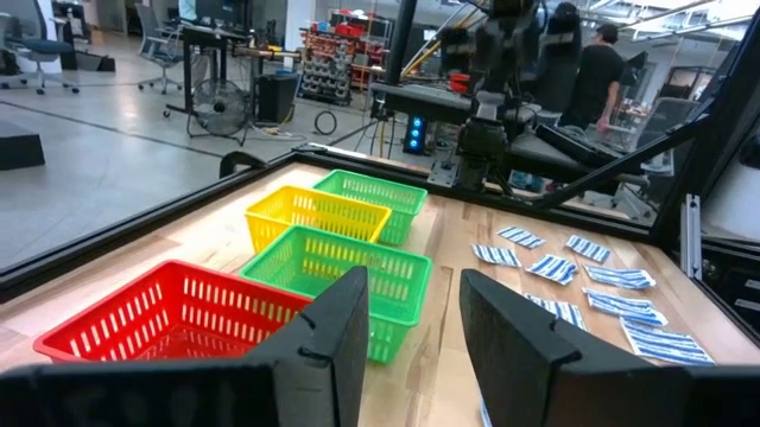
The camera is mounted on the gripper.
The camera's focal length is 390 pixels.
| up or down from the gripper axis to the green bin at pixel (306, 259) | down |
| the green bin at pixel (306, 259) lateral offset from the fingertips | left: 97 millimeters |
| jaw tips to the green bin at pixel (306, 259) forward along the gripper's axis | 294 millimeters |
